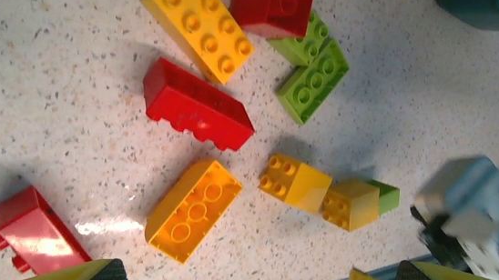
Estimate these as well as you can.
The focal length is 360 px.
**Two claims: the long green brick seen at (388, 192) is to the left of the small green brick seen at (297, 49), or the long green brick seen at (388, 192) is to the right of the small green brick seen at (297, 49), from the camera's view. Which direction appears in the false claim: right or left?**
left

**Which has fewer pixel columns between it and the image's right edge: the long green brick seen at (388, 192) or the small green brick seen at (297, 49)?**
the long green brick

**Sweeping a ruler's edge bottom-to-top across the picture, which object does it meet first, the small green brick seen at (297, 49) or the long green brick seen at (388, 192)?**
the long green brick

